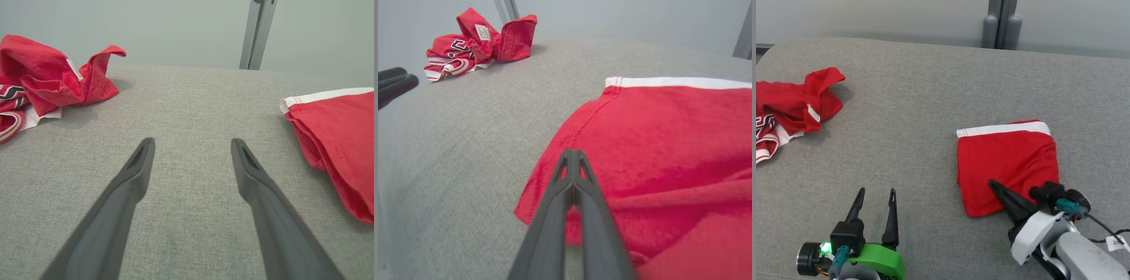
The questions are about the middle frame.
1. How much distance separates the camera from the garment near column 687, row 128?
12.1 cm.
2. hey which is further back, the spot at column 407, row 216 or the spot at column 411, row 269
The spot at column 407, row 216.
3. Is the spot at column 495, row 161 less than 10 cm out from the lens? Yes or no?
No.
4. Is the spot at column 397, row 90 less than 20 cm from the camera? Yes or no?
Yes.
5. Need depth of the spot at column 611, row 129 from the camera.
14.1 cm.
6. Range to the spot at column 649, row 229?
9.9 cm.
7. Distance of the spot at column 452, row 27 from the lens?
80.6 cm.
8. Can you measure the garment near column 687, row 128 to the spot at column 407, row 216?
26.1 cm.
